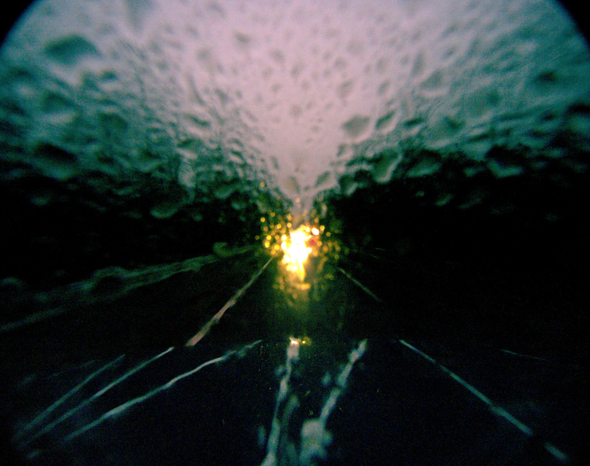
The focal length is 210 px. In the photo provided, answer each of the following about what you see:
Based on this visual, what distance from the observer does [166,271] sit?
1064 centimetres

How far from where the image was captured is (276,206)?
59.6 m

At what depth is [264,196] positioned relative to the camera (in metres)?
56.2

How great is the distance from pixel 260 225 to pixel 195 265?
40876 millimetres

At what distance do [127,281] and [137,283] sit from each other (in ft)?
1.63

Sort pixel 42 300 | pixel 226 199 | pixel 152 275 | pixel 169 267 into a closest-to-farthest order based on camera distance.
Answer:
pixel 42 300, pixel 152 275, pixel 169 267, pixel 226 199

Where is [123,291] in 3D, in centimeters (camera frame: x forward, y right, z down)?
(682, -569, 185)

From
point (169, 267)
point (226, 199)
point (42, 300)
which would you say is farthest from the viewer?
point (226, 199)

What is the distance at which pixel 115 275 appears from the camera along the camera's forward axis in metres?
9.96

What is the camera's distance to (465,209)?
14602 millimetres

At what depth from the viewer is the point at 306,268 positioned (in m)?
9.64

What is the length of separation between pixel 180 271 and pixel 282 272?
5.64m

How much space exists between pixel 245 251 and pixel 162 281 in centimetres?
1301

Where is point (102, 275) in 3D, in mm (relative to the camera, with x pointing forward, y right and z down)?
(9127, -8542, 1784)

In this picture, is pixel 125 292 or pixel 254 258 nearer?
pixel 125 292

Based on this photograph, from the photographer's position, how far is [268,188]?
57.5 metres

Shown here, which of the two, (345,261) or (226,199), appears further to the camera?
(226,199)

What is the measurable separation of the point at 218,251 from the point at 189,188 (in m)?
17.1

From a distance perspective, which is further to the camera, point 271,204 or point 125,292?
point 271,204

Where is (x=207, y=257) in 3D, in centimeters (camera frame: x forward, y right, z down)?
(1704, -728, 182)

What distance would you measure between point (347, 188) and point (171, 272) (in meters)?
57.3

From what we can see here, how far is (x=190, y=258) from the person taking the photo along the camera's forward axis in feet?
53.6

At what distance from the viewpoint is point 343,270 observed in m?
9.14
